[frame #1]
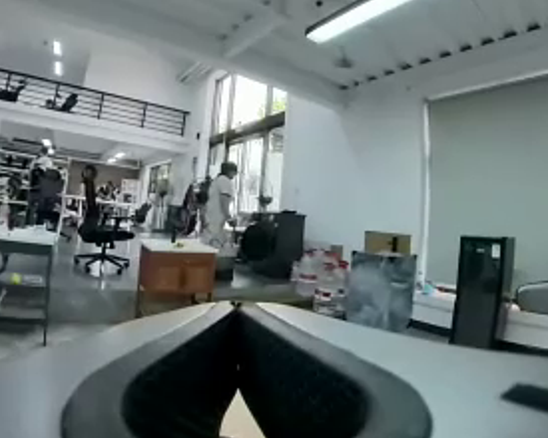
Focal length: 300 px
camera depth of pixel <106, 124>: 4.79m.
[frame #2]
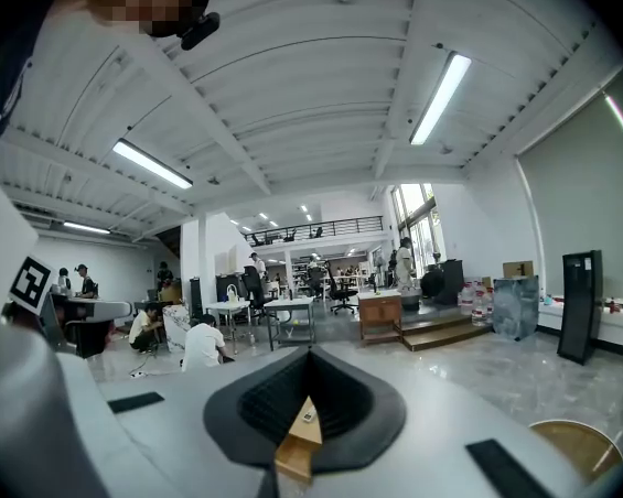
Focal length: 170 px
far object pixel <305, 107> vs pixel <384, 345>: Pixel <384, 345>.
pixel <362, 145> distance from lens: 2.22m.
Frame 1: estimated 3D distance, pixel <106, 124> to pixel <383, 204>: 4.78m.
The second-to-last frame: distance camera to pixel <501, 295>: 2.17m.
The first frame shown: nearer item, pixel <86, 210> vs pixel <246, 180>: Pixel <86, 210>.
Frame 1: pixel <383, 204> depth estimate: 3.66m.
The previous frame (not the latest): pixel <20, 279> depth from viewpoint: 1.78m.
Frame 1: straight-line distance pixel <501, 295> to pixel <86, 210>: 3.99m.
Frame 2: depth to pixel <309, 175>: 2.92m.
